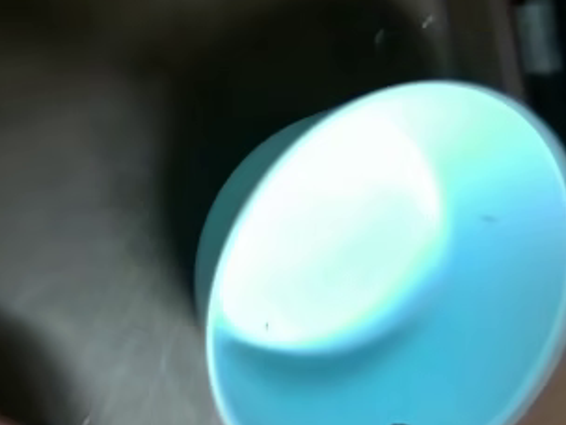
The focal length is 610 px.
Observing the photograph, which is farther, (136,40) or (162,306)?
(162,306)

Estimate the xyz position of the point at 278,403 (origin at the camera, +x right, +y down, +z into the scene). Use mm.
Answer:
(-2, 60, 187)

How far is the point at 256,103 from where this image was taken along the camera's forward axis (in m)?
0.184

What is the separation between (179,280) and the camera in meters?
0.187

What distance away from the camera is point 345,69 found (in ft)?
0.639

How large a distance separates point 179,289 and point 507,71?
13.2 centimetres

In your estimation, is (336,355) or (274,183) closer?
(274,183)

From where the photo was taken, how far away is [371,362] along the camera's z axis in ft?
0.698

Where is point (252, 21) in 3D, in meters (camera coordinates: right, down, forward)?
(-0.010, -0.055, 0.178)

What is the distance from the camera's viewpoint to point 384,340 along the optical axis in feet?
0.709

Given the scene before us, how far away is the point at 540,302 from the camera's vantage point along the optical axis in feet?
0.653

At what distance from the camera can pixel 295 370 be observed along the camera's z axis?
201 millimetres

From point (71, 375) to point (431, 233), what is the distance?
0.420 ft

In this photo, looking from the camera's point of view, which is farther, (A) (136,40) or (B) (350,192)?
(B) (350,192)

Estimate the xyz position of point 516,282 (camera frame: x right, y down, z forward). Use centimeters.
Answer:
(7.5, 2.3, 20.4)

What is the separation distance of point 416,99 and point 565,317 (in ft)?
0.267

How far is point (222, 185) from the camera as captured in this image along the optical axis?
0.609ft

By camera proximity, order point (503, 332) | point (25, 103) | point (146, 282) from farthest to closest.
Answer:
point (503, 332) → point (146, 282) → point (25, 103)

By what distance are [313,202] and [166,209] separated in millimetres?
47

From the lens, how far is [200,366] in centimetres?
19.7

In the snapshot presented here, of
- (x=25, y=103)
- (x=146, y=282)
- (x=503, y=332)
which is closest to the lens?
(x=25, y=103)

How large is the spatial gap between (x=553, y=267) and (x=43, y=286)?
15.4 centimetres

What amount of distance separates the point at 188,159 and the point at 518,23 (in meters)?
0.118
